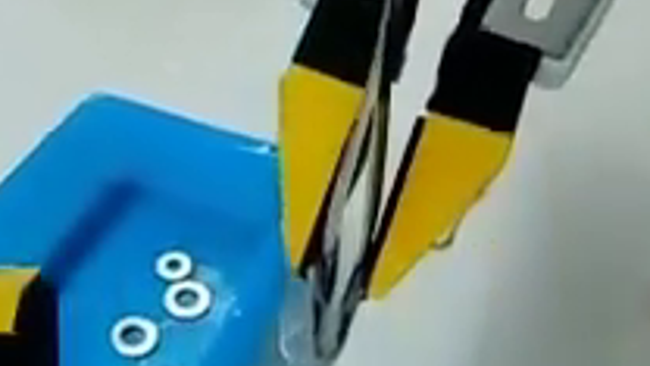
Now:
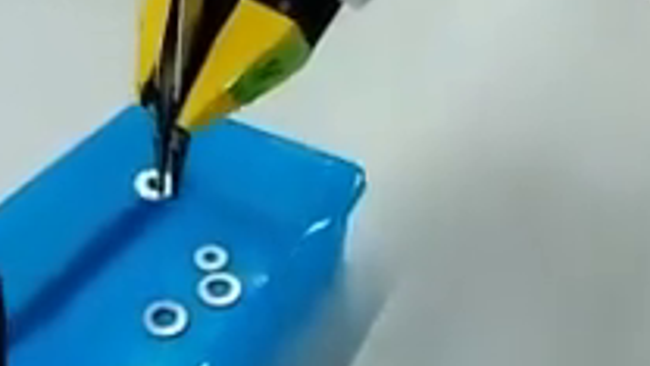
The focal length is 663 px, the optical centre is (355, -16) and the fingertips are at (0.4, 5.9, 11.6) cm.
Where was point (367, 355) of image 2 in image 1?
[347, 363]
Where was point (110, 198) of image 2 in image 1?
[67, 207]
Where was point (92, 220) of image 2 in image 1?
[52, 231]
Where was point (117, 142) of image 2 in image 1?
[68, 146]
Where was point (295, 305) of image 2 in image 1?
[265, 312]
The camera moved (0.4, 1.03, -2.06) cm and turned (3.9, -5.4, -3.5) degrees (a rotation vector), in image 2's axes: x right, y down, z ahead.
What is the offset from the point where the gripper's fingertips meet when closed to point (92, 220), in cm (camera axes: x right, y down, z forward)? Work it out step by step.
Same point in image 1: (52, 231)
Lens distortion: too large to triangulate
Depth by eye ≈ 28.2 cm
Right of the camera ≈ -12.5 cm
Down from the camera ≈ 11.2 cm
Offset = (right, down, depth) - fingertips = (-12.5, 11.2, 28.2) - (0.4, 5.9, 11.6) = (-12.9, 5.3, 16.6) cm
Between the fingers? no
